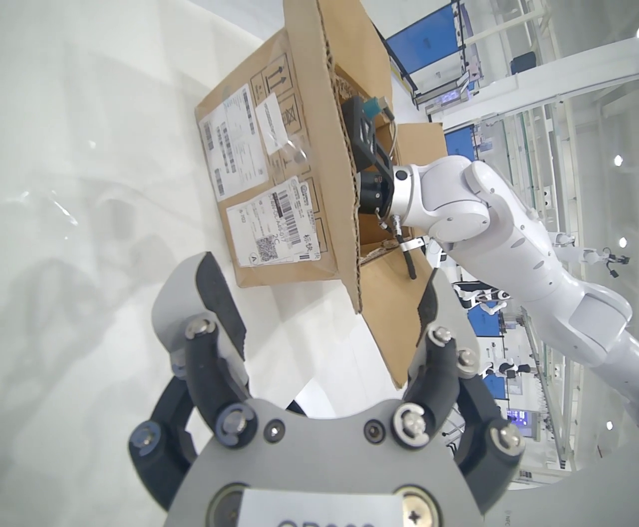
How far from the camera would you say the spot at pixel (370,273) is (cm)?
~28.2 centimetres.
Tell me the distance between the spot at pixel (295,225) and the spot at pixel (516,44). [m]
~8.240 metres.
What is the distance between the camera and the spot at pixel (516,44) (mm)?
~4926 millimetres.
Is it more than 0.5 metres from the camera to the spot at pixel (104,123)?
No.
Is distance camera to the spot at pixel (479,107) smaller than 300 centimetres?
No.
